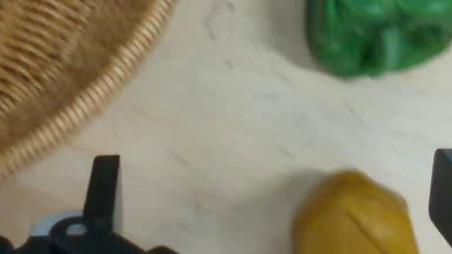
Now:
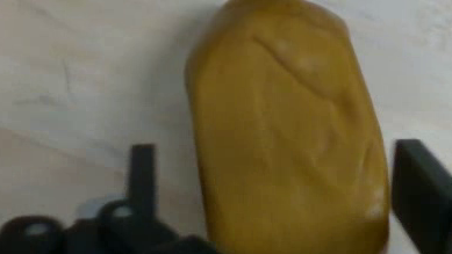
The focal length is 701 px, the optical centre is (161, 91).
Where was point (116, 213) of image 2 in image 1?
on the gripper
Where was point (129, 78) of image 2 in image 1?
[243, 216]
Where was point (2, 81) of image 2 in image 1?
[154, 209]
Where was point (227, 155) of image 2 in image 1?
out of view
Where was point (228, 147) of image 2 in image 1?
out of view
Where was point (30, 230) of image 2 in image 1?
on the gripper
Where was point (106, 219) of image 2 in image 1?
on the gripper
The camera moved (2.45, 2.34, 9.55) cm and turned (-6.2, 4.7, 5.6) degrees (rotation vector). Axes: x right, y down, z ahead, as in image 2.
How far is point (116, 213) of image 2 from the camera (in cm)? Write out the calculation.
Same point in image 1: it moves with the camera, so can't triangulate
Depth by eye ~ 14.3 cm
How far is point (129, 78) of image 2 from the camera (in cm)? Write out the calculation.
Same point in image 1: (243, 216)
Lens distortion: small
Corrected for the turn = (243, 216) rotated by (6.2, -4.7, -5.6) degrees = (192, 133)
Disparity in x = 192 - 129 = 63 px
Pixels from centre = 192 - 161 = 31 px
Depth = (focal length * move right - pixels from centre * move ahead) / disparity = (701 * 2.45 - 31 * 9.55) / 63 = (1717.45 - 296.05) / 63 = 1421.4 / 63 = 22.6 cm
